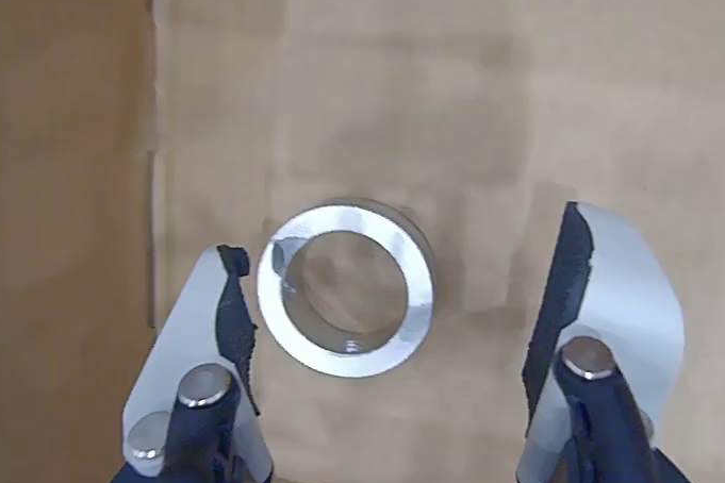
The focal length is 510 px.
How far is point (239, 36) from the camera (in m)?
0.142
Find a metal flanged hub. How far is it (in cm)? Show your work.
Pixel: (323, 347)
Edges: (257, 288), (433, 288)
Size in the image = 433 - 257 = 176 px
Real size: about 4.9 cm
Distance = focal length * real size / size in the image = 510 * 4.9 / 176 = 14.2 cm
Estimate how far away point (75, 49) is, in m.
0.118
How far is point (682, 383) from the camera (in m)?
0.150
